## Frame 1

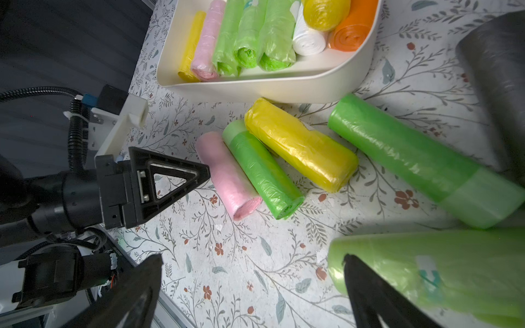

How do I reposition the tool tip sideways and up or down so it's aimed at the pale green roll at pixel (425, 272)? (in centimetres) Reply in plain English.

The offset is 12.5 cm to the right and 4.1 cm down.

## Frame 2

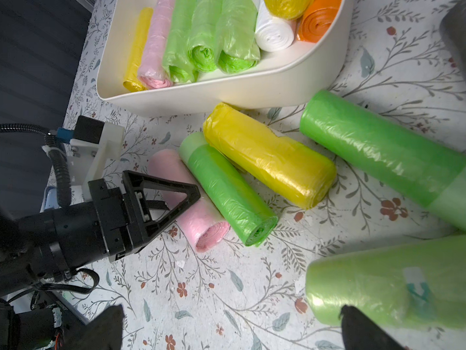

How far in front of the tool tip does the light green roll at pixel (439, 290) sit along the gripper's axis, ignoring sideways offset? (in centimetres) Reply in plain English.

It's 3.2 cm.

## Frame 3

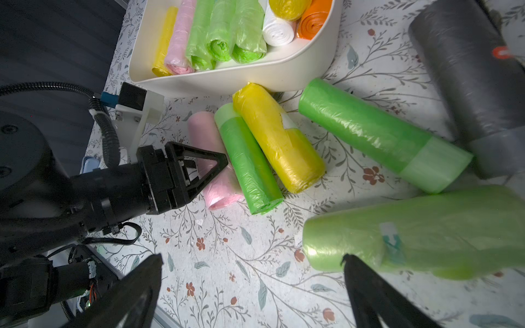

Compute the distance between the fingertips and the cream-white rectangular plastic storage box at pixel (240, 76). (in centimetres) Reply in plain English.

About 20.0 cm straight-line.

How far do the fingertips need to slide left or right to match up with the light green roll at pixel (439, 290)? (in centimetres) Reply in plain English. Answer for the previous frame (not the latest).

Looks like 12.3 cm to the right.

